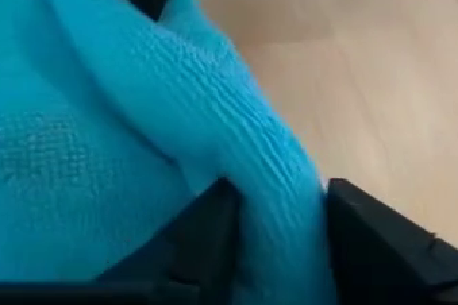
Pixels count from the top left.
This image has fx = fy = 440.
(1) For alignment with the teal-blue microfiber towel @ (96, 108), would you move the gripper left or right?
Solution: I'd say left.
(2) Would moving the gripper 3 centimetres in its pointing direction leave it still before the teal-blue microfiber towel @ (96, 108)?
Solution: nope
